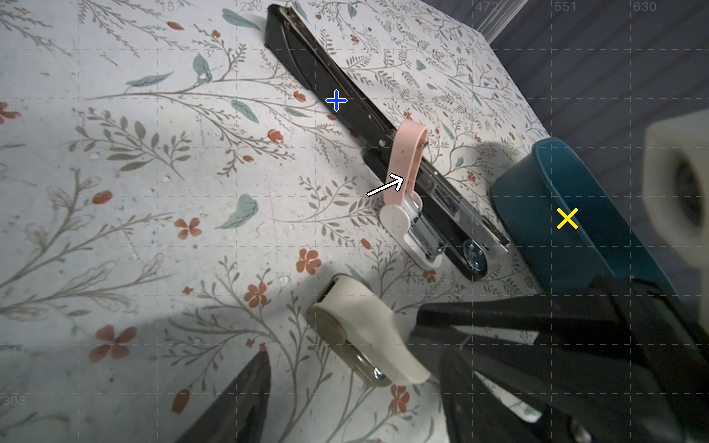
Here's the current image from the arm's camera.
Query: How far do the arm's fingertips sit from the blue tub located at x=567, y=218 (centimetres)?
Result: 25.5 cm
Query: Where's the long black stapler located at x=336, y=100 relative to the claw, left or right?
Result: Left
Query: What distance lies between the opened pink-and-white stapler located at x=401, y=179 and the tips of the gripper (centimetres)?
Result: 11.5 cm
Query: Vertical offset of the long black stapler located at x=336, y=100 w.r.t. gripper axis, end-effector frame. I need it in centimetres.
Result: 7.9 cm up
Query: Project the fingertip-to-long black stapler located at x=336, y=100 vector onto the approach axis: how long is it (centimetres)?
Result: 17.4 cm
